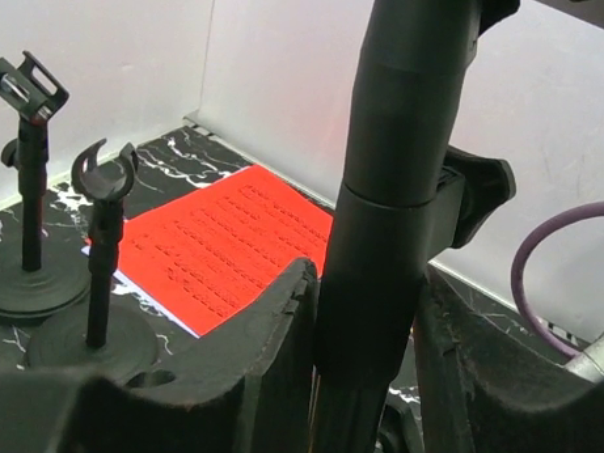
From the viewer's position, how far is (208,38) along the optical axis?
0.885 meters

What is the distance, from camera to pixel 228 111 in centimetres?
92.8

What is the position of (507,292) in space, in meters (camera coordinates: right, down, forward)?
(0.297, 0.095, 0.790)

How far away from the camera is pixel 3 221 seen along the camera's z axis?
660 mm

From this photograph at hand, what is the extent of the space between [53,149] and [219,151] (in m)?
0.239

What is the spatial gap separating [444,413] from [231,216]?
69.9 centimetres

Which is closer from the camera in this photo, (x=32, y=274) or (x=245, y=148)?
(x=32, y=274)

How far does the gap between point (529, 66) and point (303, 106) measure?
0.337 m

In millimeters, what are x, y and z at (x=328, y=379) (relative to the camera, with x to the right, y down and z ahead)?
(7, 35, 132)

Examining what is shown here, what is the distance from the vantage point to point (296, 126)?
0.879 metres

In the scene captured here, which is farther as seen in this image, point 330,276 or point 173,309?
point 173,309

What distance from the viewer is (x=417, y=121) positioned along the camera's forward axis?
0.100 m

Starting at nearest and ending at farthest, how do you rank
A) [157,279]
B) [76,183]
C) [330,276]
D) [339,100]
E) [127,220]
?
[330,276] < [76,183] < [157,279] < [127,220] < [339,100]

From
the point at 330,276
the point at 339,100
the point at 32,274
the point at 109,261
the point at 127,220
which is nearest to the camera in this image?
the point at 330,276

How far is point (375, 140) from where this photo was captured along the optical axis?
10.4 cm

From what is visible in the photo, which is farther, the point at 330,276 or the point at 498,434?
the point at 330,276

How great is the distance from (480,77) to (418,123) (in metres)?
0.671

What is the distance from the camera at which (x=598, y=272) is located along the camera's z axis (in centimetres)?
75.6

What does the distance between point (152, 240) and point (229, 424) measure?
2.161ft

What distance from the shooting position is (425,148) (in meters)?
0.103

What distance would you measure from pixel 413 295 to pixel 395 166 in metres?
0.032

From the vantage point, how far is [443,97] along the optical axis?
0.325ft

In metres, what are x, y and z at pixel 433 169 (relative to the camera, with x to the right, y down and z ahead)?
(0.025, -0.011, 0.106)
